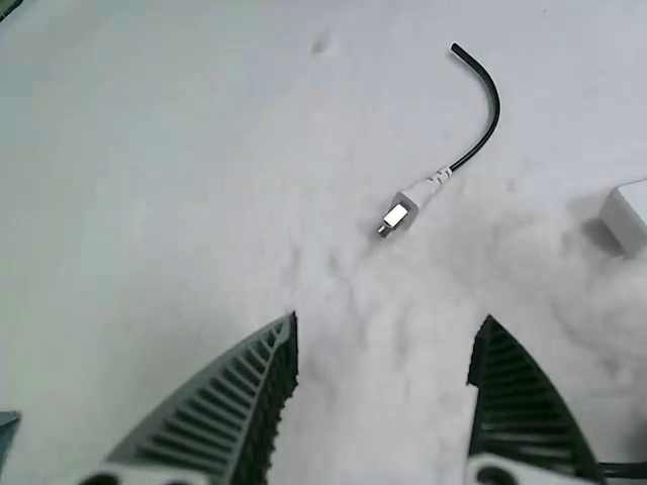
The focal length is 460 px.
[request] In the actual world, the spot at pixel <76, 352> is how far from the spot at pixel <117, 363>? Report lengths in m. Answer in JSON.
[reply] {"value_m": 0.023}
[request] What's the camera depth reading for the spot at pixel <499, 368>? Report lengths in m. Answer in JSON.
[reply] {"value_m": 0.101}
[request] Of the two, the spot at pixel <291, 59> and the spot at pixel <423, 289>, which one is farther back? Answer in JSON.
[reply] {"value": "spot at pixel <291, 59>"}
[request] Find the real distance, not the image one, between the spot at pixel <423, 289> and the spot at pixel <291, 59>. Report lengths in m. Answer in JSON.
[reply] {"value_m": 0.167}
[request] Tell me how far into the scene the spot at pixel <379, 374> sits, measured from the camera. Report lengths in m. Answer in JSON.
[reply] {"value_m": 0.178}
[request] What's the z-distance of the spot at pixel <76, 352> from the camera? Report lengths in m. Answer in JSON.
[reply] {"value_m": 0.207}
